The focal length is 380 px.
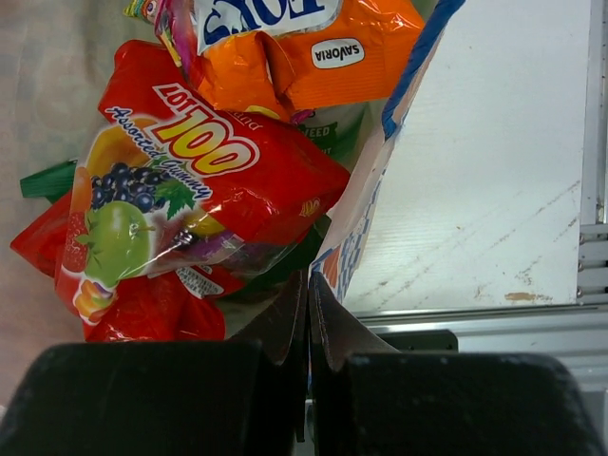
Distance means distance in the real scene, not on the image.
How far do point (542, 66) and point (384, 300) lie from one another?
285 mm

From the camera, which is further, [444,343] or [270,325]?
[444,343]

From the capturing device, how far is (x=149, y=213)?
0.148 m

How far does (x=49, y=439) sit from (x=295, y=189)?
5.43 inches

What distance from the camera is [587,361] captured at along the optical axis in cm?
40.5

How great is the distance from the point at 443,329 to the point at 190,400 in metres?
0.418

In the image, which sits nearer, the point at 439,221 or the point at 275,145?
the point at 275,145

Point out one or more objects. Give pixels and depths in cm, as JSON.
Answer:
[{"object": "red sweet packet", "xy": [189, 181], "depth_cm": 15.2}, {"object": "orange packet", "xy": [313, 57], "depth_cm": 14.3}]

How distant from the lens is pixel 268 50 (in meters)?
0.142

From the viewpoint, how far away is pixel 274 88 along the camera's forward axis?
0.496 ft

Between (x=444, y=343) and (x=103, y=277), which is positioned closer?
(x=103, y=277)

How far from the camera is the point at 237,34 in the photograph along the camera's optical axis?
137 mm

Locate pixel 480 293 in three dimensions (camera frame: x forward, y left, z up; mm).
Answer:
(403, -183, -64)

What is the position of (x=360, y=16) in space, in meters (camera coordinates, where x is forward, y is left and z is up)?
(0.136, -0.018, 0.080)

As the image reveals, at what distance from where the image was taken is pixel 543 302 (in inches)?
15.78

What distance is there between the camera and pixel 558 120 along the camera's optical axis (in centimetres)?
37.1

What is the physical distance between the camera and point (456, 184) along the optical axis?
1.271ft

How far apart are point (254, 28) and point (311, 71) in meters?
0.026
